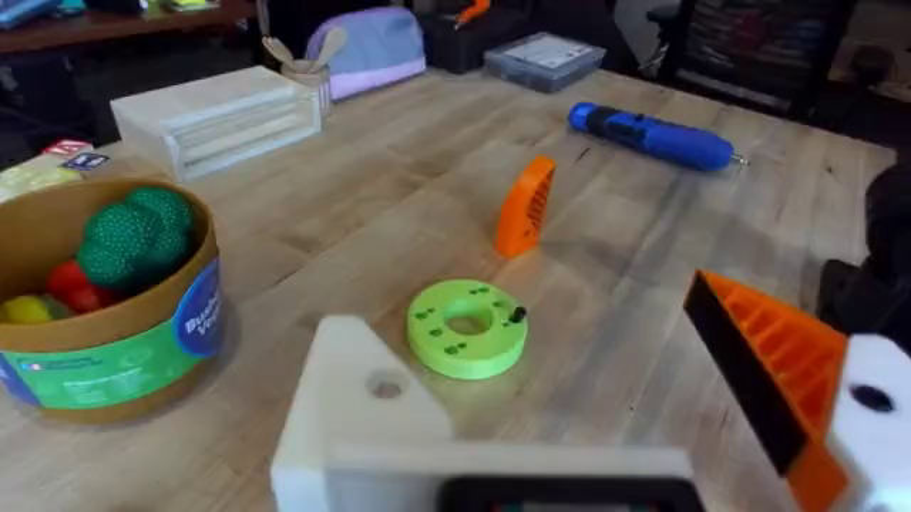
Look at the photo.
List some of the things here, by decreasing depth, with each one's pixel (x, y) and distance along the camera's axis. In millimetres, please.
clear plastic container: [540, 61]; 823 mm
purple gray pouch: [383, 46]; 743 mm
wooden utensil cup: [319, 81]; 652 mm
wooden spoon: [336, 37]; 649 mm
blue electric screwdriver: [696, 148]; 623 mm
white wooden box: [191, 130]; 525 mm
orange plastic part: [520, 226]; 452 mm
lime green plastic ring: [501, 322]; 377 mm
red toy vegetable: [67, 283]; 316 mm
green toy broccoli: [131, 245]; 296 mm
yellow toy lemon: [20, 309]; 287 mm
cardboard bucket: [134, 357]; 277 mm
orange plastic part: [803, 356]; 104 mm

